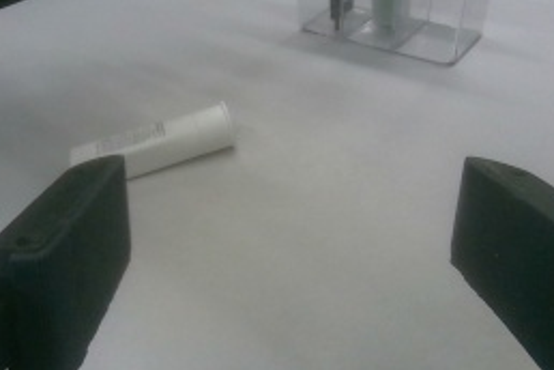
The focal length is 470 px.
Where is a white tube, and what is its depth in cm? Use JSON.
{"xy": [162, 145], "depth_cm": 25.1}
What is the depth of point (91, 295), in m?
0.080
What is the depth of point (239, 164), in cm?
26.0
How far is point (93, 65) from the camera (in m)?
0.373
